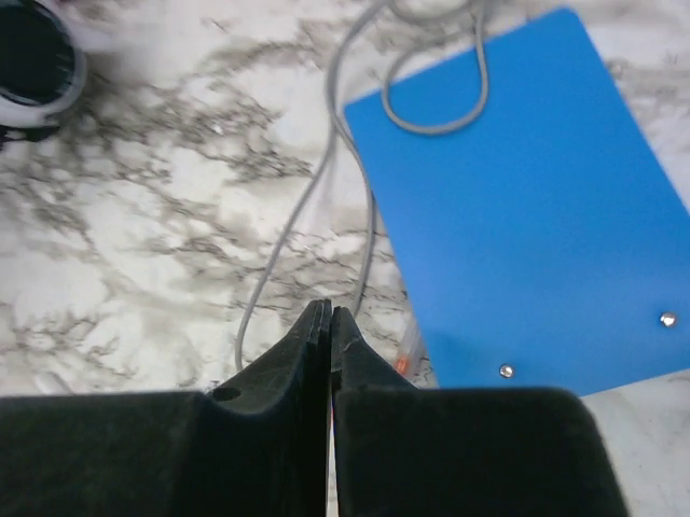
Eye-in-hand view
Horizontally in the image, the blue board at (537, 221) is, relative to the white headphones, to the right.
Toward the white headphones, the blue board at (537, 221) must move in the image in this vertical direction: up.
